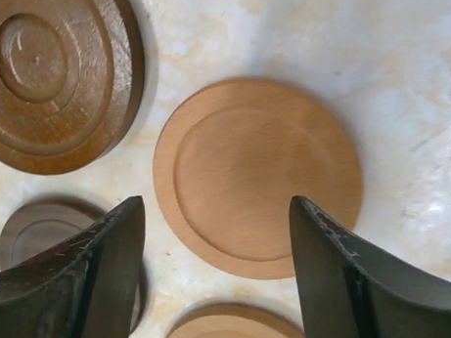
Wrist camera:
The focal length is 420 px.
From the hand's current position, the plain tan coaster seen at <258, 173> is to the right.
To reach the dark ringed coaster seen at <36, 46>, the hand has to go left.
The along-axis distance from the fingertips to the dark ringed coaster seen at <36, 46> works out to 8 centimeters.
